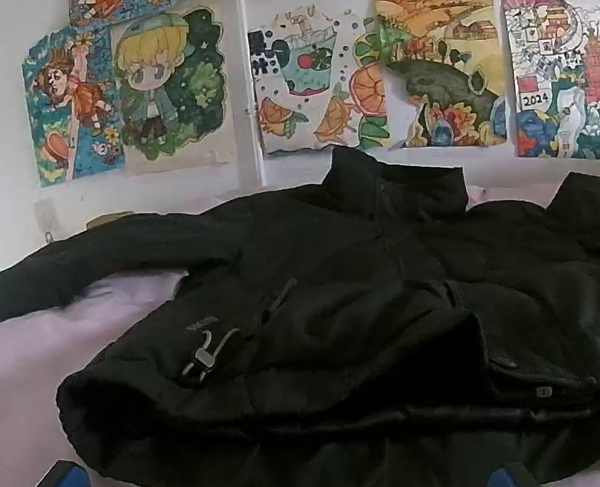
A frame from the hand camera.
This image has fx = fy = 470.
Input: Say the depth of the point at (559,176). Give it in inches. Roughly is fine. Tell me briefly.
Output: The z-distance from the camera to the point at (559,176) is 37 in.
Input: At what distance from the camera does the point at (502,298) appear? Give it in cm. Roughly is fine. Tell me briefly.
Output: The point at (502,298) has a depth from the camera of 26 cm.
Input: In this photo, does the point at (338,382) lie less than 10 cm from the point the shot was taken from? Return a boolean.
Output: False
